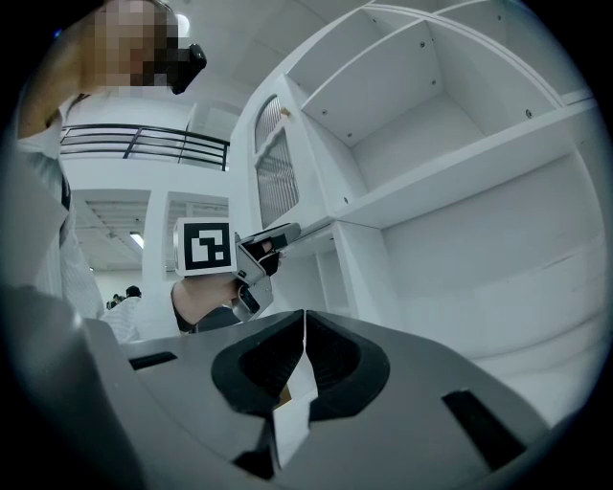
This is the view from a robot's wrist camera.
Q: How far from the camera would you say the spot at pixel (272, 116) is? Answer in cm.
A: It's roughly 38.4 cm from the lens.
Q: Estimate how far from the lens the spot at pixel (313, 205) is. Answer in cm.
A: 25.2 cm, roughly.
Q: Give me the depth of the spot at pixel (419, 325). Answer in cm.
A: Estimated at 29.9 cm.
Q: How far from the camera would you say the spot at pixel (220, 275) is? Answer in cm.
A: It's roughly 15.9 cm from the lens.
Q: Tell me the distance between the spot at pixel (431, 219) and the spot at pixel (272, 116). Answer in cm.
A: It comes to 56.3 cm.
Q: Let me know the depth of the spot at pixel (431, 219). Answer in cm.
A: Maybe 29.5 cm.
Q: Please compute the straight-line distance between the spot at pixel (220, 275) and the spot at pixel (419, 325). Answer in cm.
A: Around 46.7 cm.
Q: The spot at pixel (364, 331) vs the spot at pixel (242, 290): is the first one farther from the camera? True or false?
A: False.
